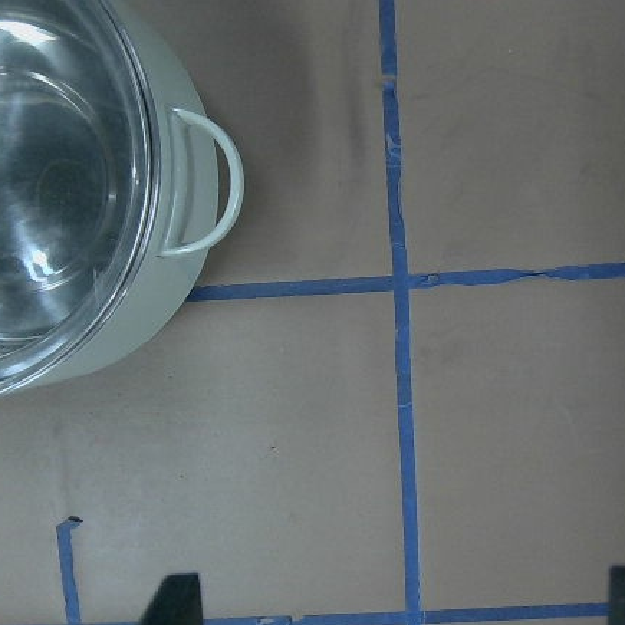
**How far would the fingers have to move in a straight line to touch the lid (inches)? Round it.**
Approx. 14 in

